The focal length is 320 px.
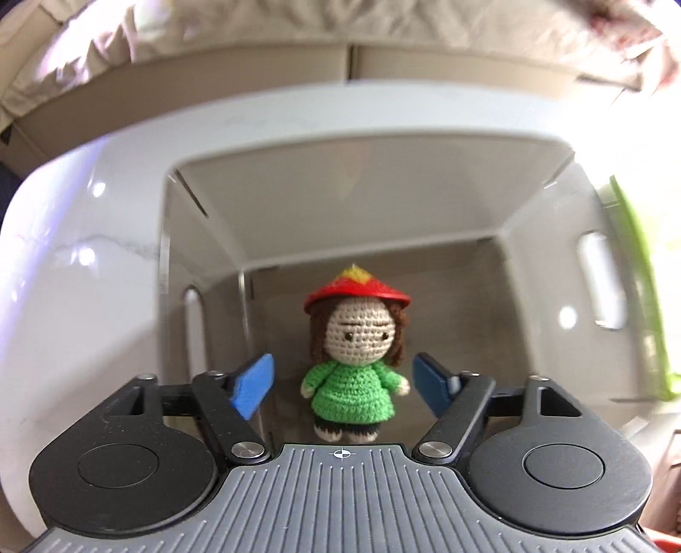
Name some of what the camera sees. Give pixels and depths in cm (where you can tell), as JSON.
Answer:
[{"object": "doll", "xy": [353, 370], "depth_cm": 19.9}, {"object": "green tray", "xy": [639, 289]}, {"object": "table", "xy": [85, 255], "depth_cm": 27.4}, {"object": "bin", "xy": [204, 238]}]

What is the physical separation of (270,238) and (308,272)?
57 mm

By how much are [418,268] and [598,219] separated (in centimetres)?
29.0

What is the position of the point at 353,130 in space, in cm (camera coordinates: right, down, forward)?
(1.5, -17.4, 33.5)

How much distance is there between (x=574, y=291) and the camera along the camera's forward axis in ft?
0.931

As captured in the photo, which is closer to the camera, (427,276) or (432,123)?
(427,276)

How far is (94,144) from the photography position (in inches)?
12.91

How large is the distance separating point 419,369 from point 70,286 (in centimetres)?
36.6

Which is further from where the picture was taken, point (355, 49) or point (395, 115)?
point (355, 49)

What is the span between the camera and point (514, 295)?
0.277 m

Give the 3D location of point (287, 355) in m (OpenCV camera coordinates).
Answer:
(-0.044, 0.059, 0.252)

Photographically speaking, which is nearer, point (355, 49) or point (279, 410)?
point (279, 410)

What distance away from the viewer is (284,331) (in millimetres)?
258

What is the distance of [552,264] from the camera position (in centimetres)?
29.2

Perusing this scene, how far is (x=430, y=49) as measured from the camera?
0.632 metres

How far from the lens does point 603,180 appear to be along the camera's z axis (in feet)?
1.129

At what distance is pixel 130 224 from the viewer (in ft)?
0.942
